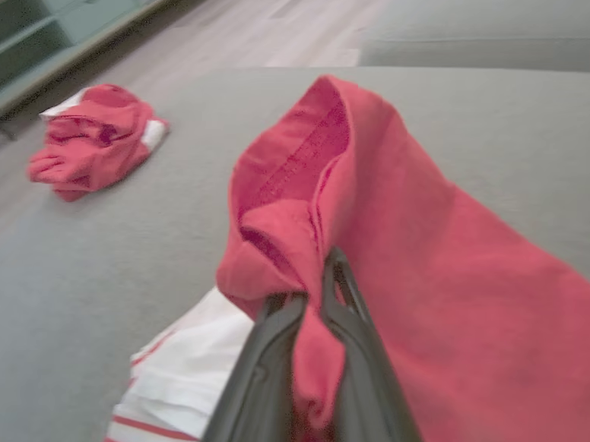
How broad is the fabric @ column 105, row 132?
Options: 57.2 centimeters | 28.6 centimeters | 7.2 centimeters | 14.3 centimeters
14.3 centimeters
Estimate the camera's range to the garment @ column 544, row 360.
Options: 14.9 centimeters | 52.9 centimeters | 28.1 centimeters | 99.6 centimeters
14.9 centimeters
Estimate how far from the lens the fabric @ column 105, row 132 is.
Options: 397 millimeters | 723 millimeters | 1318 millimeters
397 millimeters
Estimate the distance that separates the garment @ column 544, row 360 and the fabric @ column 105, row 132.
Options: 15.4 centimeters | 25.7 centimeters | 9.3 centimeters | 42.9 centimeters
42.9 centimeters
